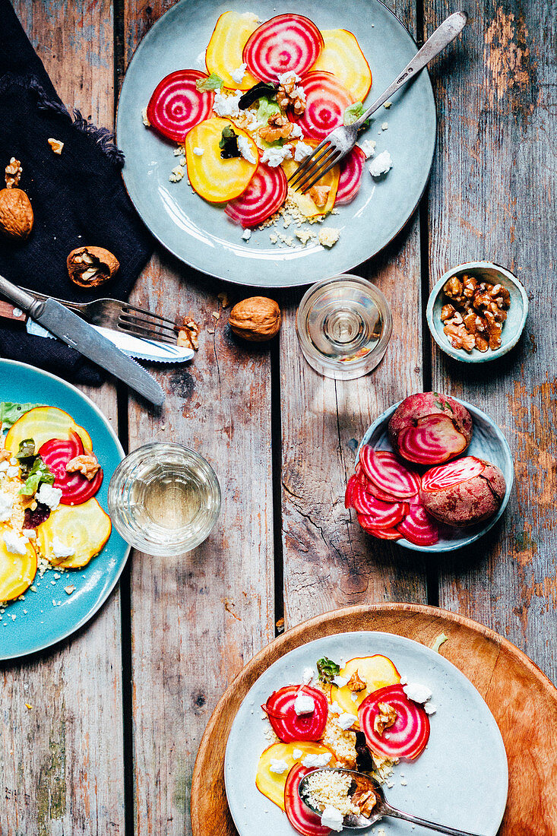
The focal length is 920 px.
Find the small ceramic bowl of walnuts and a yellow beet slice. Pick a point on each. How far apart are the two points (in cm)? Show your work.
Small ceramic bowl of walnuts: pixel (476, 311), depth ≈ 73.6 cm
Yellow beet slice: pixel (213, 163), depth ≈ 73.1 cm
Offset in the image plane ≈ 24.0 cm
Depth offset = 73.6 - 73.1 = 0.5 cm
Straight-line distance = √(offset in the image plane² + depth offset²) = √(24.0² + 0.5²) = 24.0 cm
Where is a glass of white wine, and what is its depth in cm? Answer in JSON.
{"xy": [164, 499], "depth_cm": 74.0}
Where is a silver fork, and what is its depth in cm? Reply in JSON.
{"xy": [350, 132], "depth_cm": 72.4}
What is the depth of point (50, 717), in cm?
75.0
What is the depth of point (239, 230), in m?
0.74
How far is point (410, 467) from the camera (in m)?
0.72
